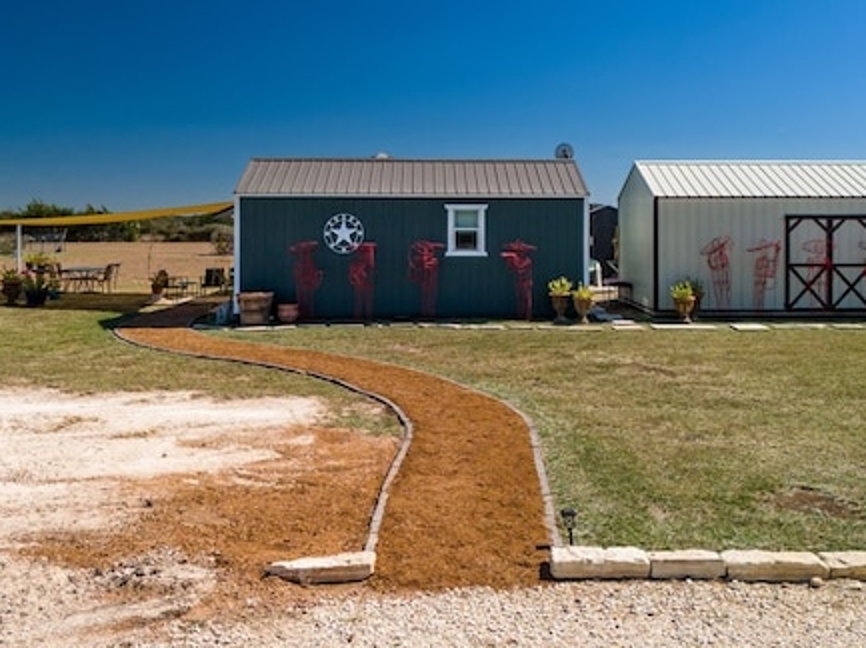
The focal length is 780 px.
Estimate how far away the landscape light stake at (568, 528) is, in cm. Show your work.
Endpoints: (568, 507), (568, 545)
Actual span ≈ 21.4 cm
Span in the image = 545 - 507 = 38 px
Depth = focal length × actual span / span in the image = 780 × 21.4 / 38 = 439.3 cm
